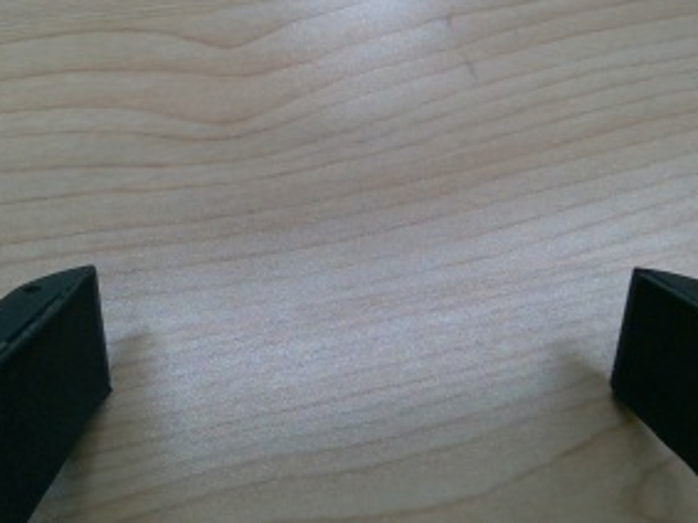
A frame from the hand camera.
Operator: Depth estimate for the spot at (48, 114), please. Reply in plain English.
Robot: The spot at (48, 114) sits about 12.1 cm away.
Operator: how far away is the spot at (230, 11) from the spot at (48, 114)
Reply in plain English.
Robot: approx 5.4 cm
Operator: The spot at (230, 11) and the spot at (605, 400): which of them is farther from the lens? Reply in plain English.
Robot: The farther one is the spot at (230, 11).
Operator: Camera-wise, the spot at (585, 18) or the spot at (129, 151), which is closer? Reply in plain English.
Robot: The spot at (129, 151) is closer to the camera.
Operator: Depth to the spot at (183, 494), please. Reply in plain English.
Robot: Its depth is about 8.8 cm.
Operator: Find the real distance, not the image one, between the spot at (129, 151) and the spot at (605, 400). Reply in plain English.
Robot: Somewhere around 11.0 cm.
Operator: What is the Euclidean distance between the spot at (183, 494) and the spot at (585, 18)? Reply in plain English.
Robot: Estimated: 14.8 cm.
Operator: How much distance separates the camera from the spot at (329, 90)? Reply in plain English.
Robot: Roughly 12.9 cm from the viewpoint.
